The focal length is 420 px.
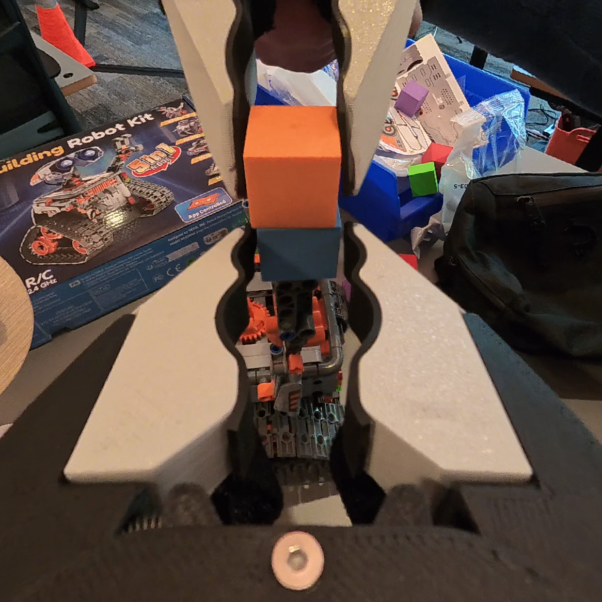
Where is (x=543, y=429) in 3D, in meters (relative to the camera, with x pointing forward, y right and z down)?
(0.070, 0.040, 0.021)

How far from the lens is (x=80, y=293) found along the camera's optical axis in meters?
0.376

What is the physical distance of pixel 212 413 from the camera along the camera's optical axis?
73 mm

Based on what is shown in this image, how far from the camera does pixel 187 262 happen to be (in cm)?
42.0

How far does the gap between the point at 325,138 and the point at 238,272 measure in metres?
0.042

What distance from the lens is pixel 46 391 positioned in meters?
0.076

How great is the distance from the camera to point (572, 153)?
181.2 cm

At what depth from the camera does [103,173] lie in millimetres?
435

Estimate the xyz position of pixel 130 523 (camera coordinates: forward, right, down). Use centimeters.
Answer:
(6.1, -2.4, 3.1)

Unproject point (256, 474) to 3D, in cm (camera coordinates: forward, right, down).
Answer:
(30.9, -3.3, 12.2)

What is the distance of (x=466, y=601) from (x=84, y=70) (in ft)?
6.023

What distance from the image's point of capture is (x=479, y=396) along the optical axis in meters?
0.076

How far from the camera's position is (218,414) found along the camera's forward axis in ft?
0.238

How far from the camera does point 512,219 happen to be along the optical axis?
0.381m

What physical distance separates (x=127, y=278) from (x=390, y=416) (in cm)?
36.9
